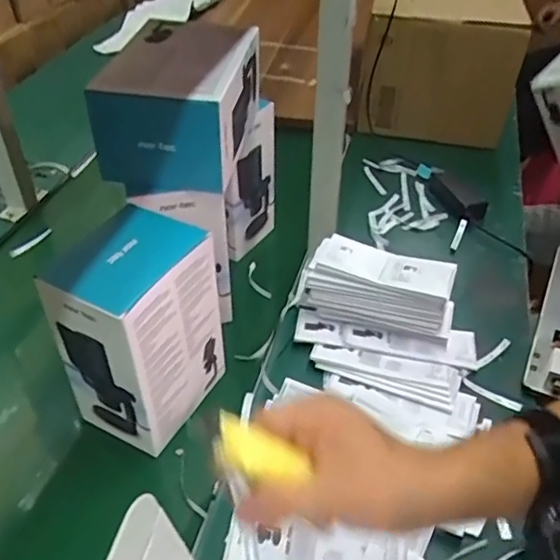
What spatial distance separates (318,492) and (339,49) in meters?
0.548

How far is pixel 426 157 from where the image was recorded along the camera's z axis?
116.7 cm

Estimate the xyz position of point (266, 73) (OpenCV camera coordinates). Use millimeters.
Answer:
(-33, -518, 1471)

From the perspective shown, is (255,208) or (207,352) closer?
(207,352)

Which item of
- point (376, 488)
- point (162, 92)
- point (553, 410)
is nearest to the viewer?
point (376, 488)

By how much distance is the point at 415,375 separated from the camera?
76.0cm

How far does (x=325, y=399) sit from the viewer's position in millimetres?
336

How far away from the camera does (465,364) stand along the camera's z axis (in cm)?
79.4

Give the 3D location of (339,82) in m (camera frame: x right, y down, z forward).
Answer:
(0.074, -0.248, 0.733)

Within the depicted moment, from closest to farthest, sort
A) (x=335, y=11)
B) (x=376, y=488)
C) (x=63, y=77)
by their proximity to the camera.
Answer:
(x=376, y=488)
(x=335, y=11)
(x=63, y=77)

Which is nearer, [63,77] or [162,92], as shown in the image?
[162,92]

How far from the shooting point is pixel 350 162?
118.6 centimetres

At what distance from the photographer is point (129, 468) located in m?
0.962

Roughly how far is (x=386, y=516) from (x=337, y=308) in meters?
0.519

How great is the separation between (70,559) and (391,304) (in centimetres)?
67.0

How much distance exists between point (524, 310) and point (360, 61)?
1.895 feet

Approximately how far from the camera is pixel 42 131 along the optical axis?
5.495 ft

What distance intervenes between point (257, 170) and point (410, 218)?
0.983 feet

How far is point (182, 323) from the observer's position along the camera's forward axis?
626 millimetres

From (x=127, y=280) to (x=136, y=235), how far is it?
0.200 ft

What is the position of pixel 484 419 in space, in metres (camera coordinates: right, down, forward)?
(0.248, 0.169, 0.706)

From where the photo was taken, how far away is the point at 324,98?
0.765 meters

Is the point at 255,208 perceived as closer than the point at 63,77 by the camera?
Yes
